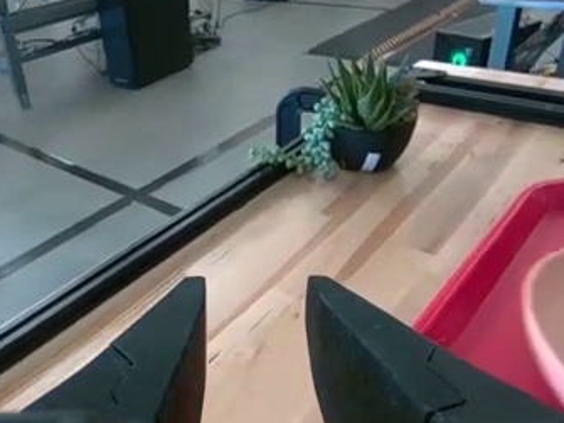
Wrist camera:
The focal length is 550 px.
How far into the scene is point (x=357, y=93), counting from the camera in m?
0.56 m
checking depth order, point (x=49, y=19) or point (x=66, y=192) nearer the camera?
Point (x=66, y=192)
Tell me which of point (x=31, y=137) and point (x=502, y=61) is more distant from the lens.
Point (x=31, y=137)
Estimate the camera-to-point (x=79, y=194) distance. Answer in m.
2.43 m
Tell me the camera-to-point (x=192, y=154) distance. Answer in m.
2.75 m
